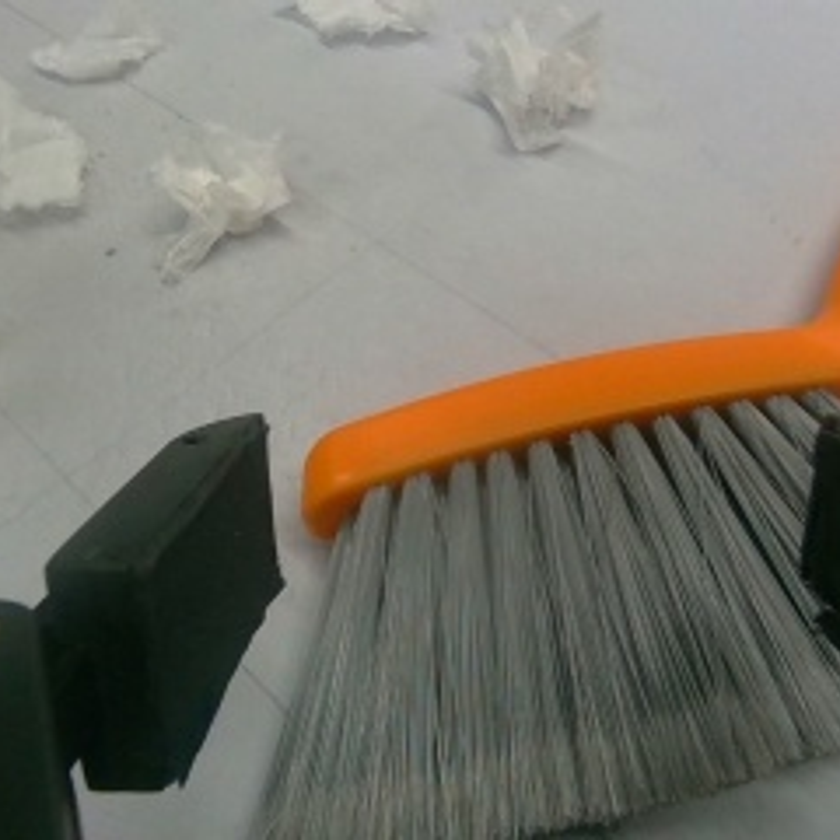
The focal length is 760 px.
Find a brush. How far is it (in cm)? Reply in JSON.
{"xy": [579, 670], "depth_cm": 11.9}
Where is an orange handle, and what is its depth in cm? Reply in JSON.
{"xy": [638, 383], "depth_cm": 14.6}
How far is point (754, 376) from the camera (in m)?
0.148
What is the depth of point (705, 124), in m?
0.220
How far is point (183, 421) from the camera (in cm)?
16.6
